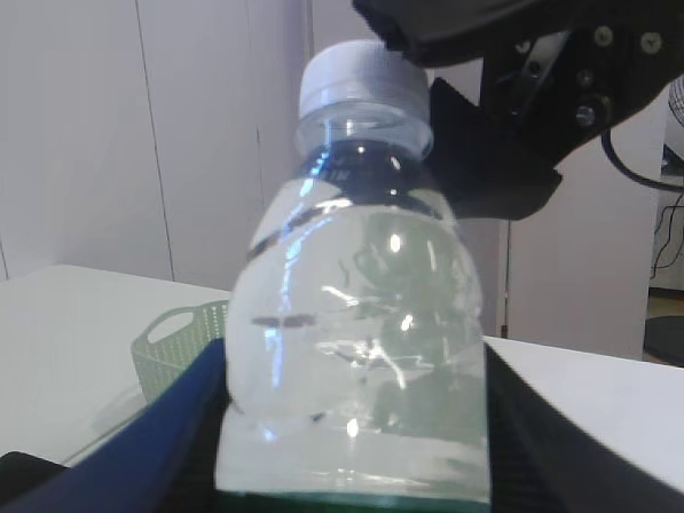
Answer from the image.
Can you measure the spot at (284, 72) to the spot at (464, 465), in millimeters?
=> Close to 1768 mm.
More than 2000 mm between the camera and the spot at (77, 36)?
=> No
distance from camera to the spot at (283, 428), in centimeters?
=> It's about 8.9 cm away.
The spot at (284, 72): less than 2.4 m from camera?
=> Yes
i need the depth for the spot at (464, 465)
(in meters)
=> Estimated at 0.088 m.
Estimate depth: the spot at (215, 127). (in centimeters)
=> 149.2 cm, roughly.
